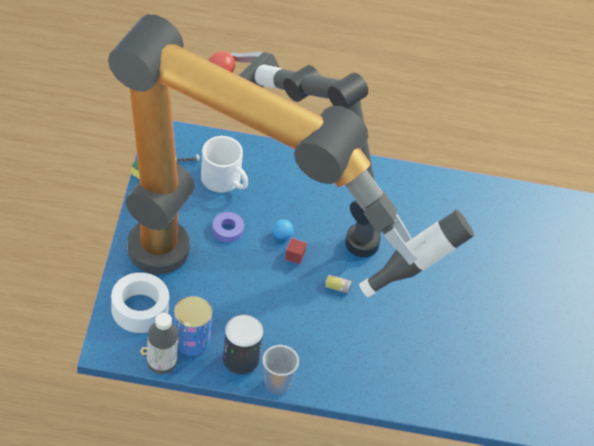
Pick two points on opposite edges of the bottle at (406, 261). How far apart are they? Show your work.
True size ≈ 23.6 cm
Endpoints: (363, 290), (467, 221)
Size in pixels = √((467 - 363)² + (290 - 221)²) = 125 px
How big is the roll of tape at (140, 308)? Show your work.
True size ≈ 12.3 cm
Endpoints: (140, 273), (140, 332)
Size in pixels = 332 - 273 = 59 px
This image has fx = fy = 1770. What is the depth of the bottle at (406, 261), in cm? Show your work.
Distance from the camera = focal length · true size / size in pixels = 1770 · 23.6 / 125 = 334.2 cm
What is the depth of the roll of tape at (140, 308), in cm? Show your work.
Distance from the camera = focal length · true size / size in pixels = 1770 · 12.3 / 59 = 369.0 cm
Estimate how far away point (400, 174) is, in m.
3.900
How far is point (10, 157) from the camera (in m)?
4.975
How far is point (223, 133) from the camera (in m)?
3.930
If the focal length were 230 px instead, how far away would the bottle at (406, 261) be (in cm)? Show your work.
Distance from the camera = focal length · true size / size in pixels = 230 · 23.6 / 125 = 43.4 cm
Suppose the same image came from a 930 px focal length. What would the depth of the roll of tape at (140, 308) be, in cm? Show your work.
Distance from the camera = focal length · true size / size in pixels = 930 · 12.3 / 59 = 193.9 cm
